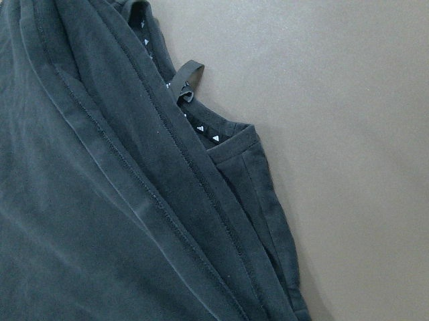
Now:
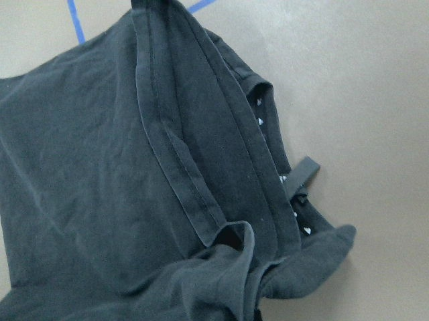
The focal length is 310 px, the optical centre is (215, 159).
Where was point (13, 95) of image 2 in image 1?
out of view
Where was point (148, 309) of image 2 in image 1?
out of view
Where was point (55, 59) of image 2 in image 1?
out of view
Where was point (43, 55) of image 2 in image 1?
out of view
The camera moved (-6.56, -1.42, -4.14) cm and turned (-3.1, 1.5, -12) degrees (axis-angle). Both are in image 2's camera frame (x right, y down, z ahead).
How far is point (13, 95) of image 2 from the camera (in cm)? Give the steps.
In image 1: out of view, so can't triangulate
Estimated depth ~ 41.1 cm
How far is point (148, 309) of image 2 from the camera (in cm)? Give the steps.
In image 1: out of view, so can't triangulate
Estimated depth ~ 29.7 cm
